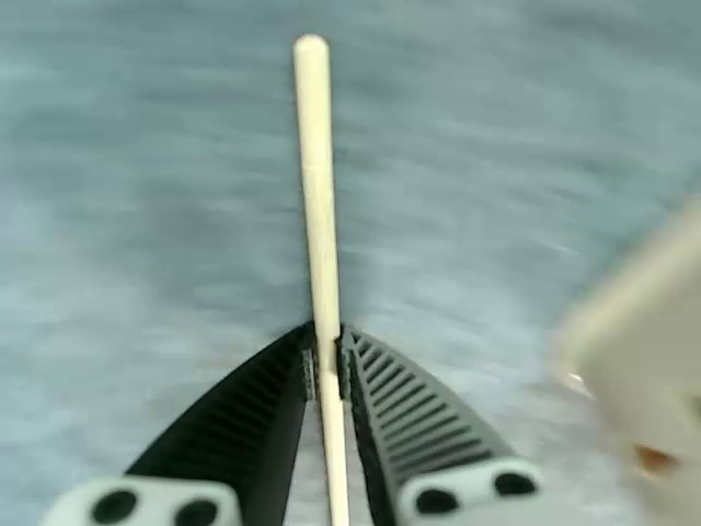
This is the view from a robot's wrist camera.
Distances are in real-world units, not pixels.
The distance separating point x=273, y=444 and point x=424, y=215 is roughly 5.3 centimetres.
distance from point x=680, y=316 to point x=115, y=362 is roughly 13.6 centimetres
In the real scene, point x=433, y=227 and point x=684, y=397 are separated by 8.4 centimetres, point to point.
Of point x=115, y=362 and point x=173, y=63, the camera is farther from point x=115, y=362.
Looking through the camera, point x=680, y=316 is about 11.0 centimetres away.
